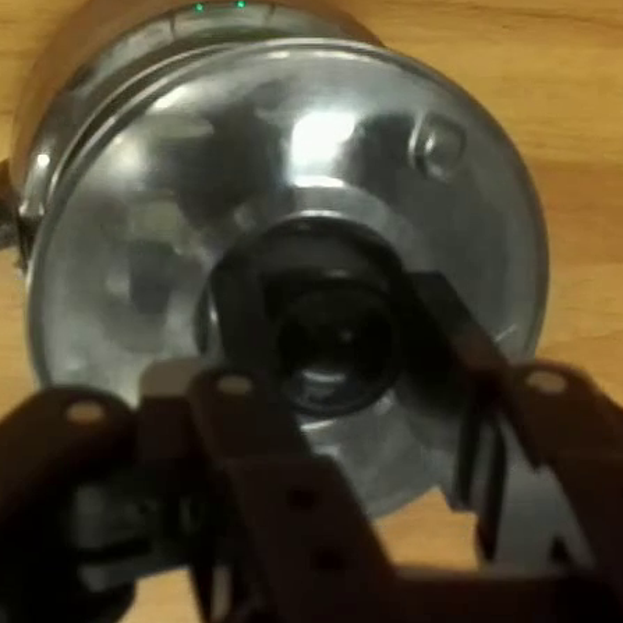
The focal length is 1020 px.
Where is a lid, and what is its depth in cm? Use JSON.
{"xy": [276, 131], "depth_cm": 16.8}
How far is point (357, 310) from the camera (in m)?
0.16
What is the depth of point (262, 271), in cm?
16.4
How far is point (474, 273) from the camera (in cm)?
18.3
